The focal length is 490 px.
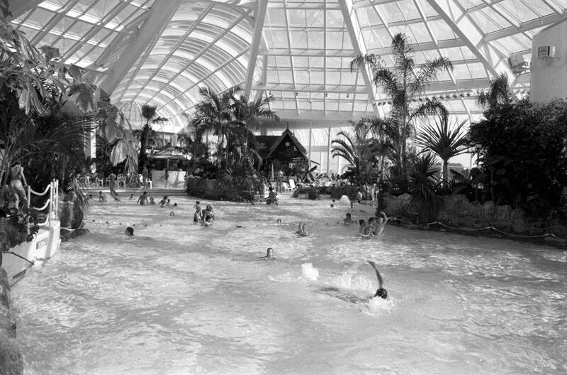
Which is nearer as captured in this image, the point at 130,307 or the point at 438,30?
the point at 130,307

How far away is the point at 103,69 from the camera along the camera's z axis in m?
23.8

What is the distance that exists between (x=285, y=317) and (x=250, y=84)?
25986mm

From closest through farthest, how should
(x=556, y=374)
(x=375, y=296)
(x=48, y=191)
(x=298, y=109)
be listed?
1. (x=556, y=374)
2. (x=375, y=296)
3. (x=48, y=191)
4. (x=298, y=109)

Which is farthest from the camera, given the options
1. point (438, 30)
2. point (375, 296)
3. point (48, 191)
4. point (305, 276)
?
point (438, 30)

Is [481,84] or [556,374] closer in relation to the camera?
[556,374]

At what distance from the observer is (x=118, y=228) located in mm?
12312

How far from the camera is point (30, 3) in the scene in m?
12.9

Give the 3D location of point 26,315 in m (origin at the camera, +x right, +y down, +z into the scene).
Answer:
(-2.73, 1.36, 5.16)

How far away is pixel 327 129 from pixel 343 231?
34.6m

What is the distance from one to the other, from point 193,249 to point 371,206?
9.59 metres

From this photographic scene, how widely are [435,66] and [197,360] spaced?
525 inches

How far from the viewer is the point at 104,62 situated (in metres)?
23.0

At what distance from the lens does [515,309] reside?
588cm

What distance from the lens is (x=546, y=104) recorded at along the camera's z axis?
12102mm

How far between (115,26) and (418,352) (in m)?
20.3

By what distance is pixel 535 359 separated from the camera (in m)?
4.40

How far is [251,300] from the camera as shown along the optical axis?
6.05 meters

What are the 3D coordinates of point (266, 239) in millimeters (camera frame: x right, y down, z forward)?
(-382, 1195, 11133)

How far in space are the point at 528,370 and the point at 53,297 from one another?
521 cm

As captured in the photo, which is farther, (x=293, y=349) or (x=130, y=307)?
(x=130, y=307)

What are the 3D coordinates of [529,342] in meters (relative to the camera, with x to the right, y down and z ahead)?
(2.43, 1.53, 4.80)

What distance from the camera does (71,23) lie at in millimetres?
19172
